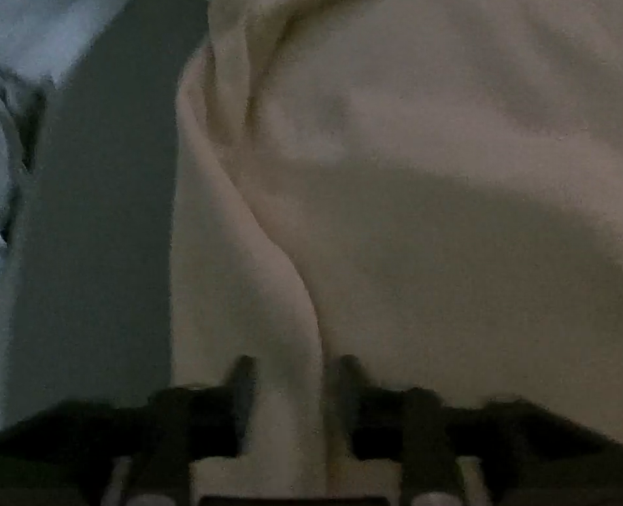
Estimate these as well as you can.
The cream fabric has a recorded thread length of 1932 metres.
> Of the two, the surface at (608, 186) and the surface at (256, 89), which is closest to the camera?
The surface at (608, 186), it seems.
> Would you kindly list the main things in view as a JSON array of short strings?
["cream fabric", "dark grey surface", "black gripper jaws"]
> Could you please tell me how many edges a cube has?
12 edges
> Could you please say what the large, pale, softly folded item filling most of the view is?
A piece of cloth
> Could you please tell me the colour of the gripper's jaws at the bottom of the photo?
Black
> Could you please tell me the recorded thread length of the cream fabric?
1932 metres
